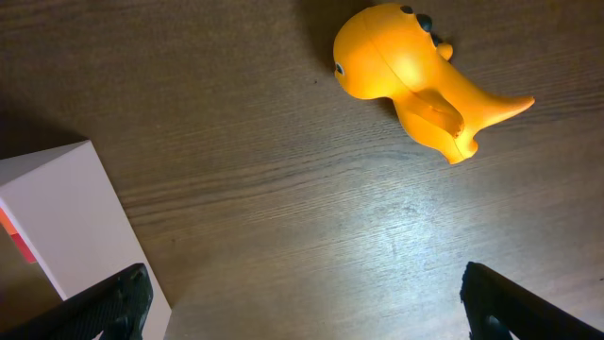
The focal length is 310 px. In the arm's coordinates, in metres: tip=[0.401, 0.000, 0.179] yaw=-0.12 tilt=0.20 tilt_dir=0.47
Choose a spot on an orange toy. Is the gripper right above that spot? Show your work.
Orange toy: at (393, 65)
Where the gripper would land: (265, 143)
Gap right in the image ≈ 0.083 m
Gap up in the image ≈ 0.065 m
Image right, in the arm's axes = (cos(yaw), sin(yaw)) = (cos(-0.12), sin(-0.12)) = (0.993, -0.120)
Image up, in the arm's axes = (-sin(yaw), cos(yaw)) = (0.120, 0.993)
Move = gap right × image right + gap up × image up = 0.083 × (0.993, -0.120) + 0.065 × (0.120, 0.993) = (0.090, 0.055) m
Goal = tip + move = (0.401, 0.000) + (0.090, 0.055) = (0.491, 0.055) m
Distance to move = √(0.090² + 0.055²) = 0.105 m
Lined up (within 0.02 m)? 0.105 ≥ 0.02, so no
